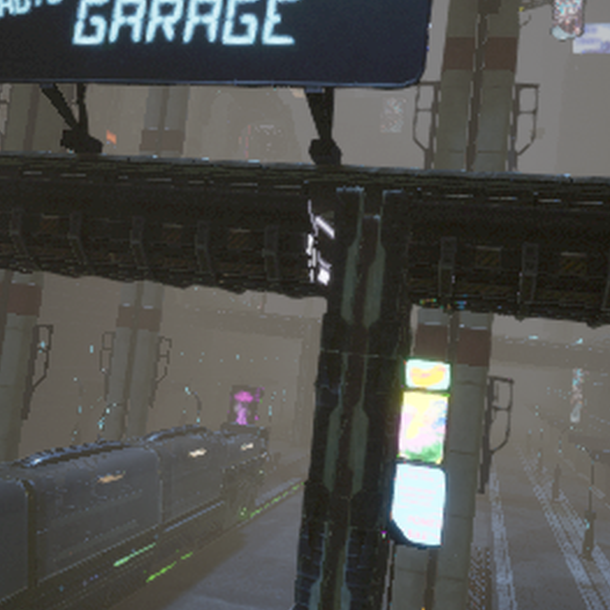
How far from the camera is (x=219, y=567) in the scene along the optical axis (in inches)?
1329

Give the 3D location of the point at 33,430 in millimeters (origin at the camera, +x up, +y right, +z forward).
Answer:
(-8426, -18503, 50017)

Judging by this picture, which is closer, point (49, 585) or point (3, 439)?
point (49, 585)

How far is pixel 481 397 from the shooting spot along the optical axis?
22036 millimetres

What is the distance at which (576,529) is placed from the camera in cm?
4690

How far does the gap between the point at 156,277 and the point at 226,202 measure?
2648mm

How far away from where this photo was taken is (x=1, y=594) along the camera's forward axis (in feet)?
63.0

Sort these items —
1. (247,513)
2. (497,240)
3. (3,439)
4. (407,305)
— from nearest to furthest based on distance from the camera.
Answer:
(497,240) < (407,305) < (3,439) < (247,513)

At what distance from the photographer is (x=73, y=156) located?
13474mm

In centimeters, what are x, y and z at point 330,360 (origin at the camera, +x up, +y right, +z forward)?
(-99, 43, 1353)

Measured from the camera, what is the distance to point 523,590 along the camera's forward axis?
106ft

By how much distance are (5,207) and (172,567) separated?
2161 centimetres

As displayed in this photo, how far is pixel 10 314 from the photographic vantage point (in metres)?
26.1

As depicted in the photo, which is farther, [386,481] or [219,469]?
[219,469]

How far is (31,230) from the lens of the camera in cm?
1467

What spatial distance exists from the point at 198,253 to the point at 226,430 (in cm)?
2502

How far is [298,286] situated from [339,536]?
5540mm

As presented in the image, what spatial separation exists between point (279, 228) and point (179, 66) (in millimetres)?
3371

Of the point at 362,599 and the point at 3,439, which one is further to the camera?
the point at 3,439

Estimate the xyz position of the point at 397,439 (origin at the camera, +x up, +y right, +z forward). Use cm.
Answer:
(-234, 160, 1316)

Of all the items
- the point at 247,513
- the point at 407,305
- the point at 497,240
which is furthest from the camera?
the point at 247,513

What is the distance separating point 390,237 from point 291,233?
180 centimetres
